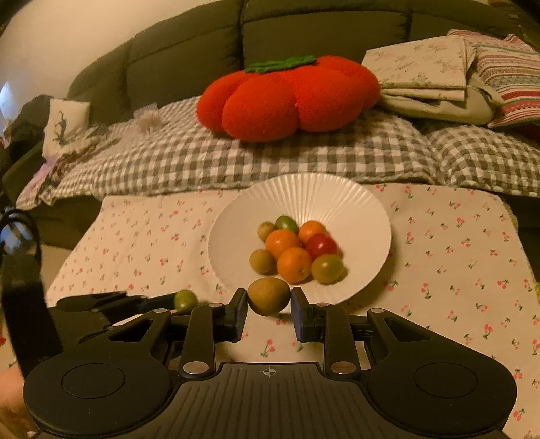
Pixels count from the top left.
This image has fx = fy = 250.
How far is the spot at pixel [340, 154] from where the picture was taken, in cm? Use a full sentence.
The spot at pixel [340, 154] is at a depth of 38 centimetres.

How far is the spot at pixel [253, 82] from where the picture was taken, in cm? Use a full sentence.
Along the camera's viewing axis, the spot at pixel [253, 82] is 37 centimetres out.

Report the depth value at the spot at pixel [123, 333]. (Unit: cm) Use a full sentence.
The z-distance from the camera to the spot at pixel [123, 333] is 7 centimetres.

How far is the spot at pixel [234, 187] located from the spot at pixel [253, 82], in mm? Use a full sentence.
The actual distance between the spot at pixel [234, 187] and the spot at pixel [253, 82] is close to 187 millimetres.

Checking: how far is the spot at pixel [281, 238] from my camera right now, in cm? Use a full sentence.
Measured from the camera, the spot at pixel [281, 238] is 28 centimetres away.

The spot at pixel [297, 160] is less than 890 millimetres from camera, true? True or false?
True

